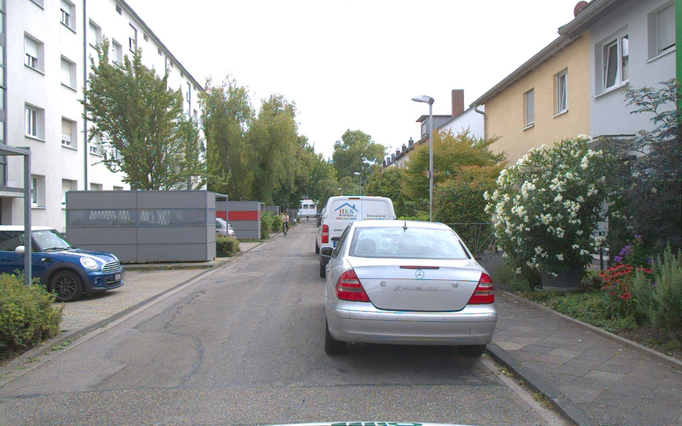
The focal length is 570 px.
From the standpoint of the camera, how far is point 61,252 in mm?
11474

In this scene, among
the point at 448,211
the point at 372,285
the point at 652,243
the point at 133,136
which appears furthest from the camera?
the point at 133,136

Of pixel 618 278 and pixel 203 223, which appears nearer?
pixel 618 278

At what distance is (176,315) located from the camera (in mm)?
8952

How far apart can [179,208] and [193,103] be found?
40.2 metres

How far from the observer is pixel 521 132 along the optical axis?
20215 millimetres

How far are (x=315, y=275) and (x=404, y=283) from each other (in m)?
9.18

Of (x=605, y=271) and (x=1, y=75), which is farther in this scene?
(x=1, y=75)

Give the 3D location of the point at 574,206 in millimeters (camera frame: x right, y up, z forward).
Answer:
(3506, 48, 8818)

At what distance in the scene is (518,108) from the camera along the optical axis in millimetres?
20394

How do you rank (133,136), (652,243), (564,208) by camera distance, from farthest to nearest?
(133,136), (564,208), (652,243)

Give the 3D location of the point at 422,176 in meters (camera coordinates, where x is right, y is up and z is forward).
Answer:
(2.60, 1.08, 19.67)

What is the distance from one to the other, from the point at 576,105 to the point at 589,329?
403 inches

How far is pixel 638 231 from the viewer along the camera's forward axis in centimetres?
804

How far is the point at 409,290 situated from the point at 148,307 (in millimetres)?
6314

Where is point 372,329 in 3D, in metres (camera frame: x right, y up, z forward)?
(0.24, -1.08, 5.40)

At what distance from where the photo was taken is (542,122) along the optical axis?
1815 centimetres

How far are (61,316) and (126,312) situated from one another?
2.36m

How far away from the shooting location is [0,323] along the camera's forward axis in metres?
6.00

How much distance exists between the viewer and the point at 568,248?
9.10m

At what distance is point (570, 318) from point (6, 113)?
2229 centimetres

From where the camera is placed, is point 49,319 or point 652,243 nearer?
point 49,319

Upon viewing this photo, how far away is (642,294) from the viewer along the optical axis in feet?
21.2
